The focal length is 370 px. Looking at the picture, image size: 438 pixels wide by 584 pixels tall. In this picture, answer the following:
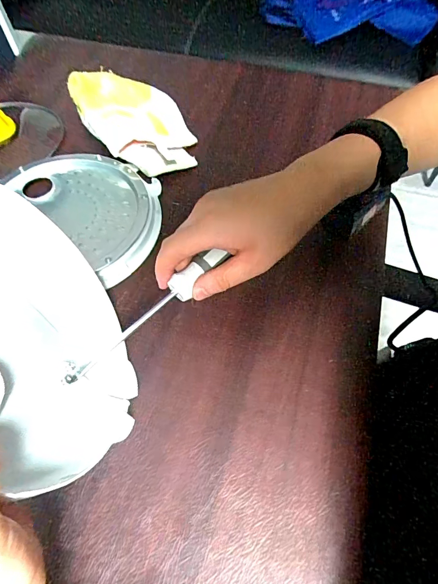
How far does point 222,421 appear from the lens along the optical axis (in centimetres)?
29.6

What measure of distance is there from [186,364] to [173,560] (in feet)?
0.461

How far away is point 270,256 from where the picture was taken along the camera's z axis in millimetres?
274

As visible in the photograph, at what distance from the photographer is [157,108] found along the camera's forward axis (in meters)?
0.460

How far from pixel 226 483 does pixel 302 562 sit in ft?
0.230

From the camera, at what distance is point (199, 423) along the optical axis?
0.970 feet

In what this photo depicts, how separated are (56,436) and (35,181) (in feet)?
1.001

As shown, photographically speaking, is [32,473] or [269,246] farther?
[269,246]

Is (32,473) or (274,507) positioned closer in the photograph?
(32,473)

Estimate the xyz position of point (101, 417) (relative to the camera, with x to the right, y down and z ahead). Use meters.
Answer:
(-0.086, 0.092, 0.267)

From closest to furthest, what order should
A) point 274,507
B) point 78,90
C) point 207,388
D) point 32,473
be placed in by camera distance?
point 32,473, point 274,507, point 207,388, point 78,90

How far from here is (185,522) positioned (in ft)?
0.853

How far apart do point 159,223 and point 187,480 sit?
254mm

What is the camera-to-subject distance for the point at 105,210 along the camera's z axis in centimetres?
40.5

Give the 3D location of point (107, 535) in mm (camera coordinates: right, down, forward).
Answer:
(-79, 171, 257)

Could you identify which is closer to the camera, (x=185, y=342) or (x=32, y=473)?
(x=32, y=473)

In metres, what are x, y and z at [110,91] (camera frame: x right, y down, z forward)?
(-0.127, -0.236, 0.430)

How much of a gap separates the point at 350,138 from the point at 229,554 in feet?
1.057

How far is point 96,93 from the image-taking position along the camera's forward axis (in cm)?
42.3

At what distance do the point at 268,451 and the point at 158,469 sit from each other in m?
0.086

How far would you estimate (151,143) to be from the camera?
1.428 ft

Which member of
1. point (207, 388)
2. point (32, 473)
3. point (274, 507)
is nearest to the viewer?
point (32, 473)

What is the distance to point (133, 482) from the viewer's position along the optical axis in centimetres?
27.4
